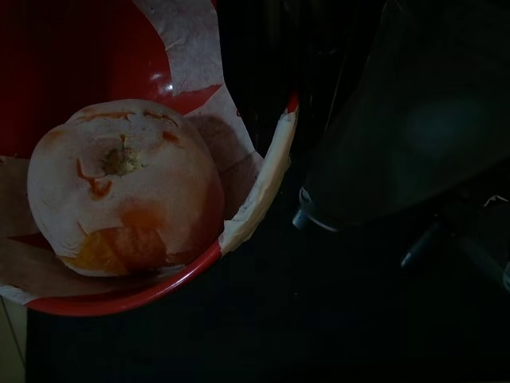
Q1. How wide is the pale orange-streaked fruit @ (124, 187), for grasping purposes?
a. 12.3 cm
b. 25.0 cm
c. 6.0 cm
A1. c.

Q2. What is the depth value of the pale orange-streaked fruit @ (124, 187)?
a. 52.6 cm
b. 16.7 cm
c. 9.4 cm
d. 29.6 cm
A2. c.

